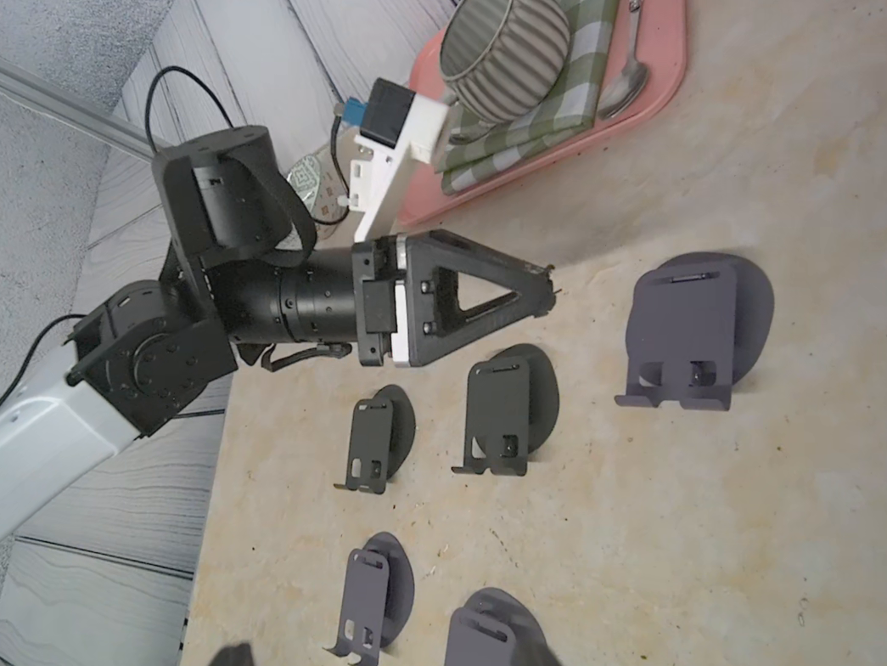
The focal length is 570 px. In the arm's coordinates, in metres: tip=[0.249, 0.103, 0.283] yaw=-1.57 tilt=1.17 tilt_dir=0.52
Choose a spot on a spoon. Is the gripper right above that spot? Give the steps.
Spoon: pixel (620, 93)
Where the gripper would land: (860, 652)
Gap right in the image ≈ -0.041 m
Gap up in the image ≈ 0.339 m
Image right, in the arm's axes = (cos(yaw), sin(yaw)) = (cos(-1.57), sin(-1.57)) = (0.001, -1.000)
Image up, in the arm's axes = (-sin(yaw), cos(yaw)) = (1.000, 0.001)
Move = gap right × image right + gap up × image up = -0.041 × (0.001, -1.000) + 0.339 × (1.000, 0.001) = (0.339, 0.041) m
Goal = tip + move = (0.249, 0.103) + (0.339, 0.041) = (0.588, 0.144) m
Distance to move = √(0.339² + 0.041²) = 0.341 m
Lined up (within 0.02 m)? 0.341 ≥ 0.02, so no
